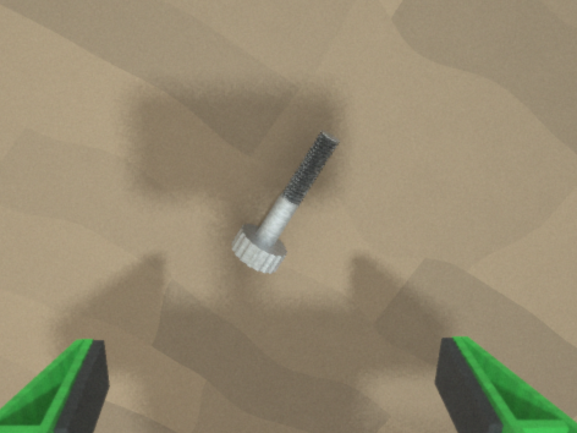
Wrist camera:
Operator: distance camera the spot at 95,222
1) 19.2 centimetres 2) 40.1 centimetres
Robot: 1) 19.2 centimetres
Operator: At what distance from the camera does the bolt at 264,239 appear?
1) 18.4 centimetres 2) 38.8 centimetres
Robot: 1) 18.4 centimetres
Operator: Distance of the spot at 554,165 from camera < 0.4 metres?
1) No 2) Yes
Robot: 2) Yes
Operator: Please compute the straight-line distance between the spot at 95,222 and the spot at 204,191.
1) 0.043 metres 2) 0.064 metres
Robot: 1) 0.043 metres
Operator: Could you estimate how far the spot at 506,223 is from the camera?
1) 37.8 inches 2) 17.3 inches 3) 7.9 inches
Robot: 3) 7.9 inches
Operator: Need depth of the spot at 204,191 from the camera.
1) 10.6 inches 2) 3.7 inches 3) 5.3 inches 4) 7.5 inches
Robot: 4) 7.5 inches
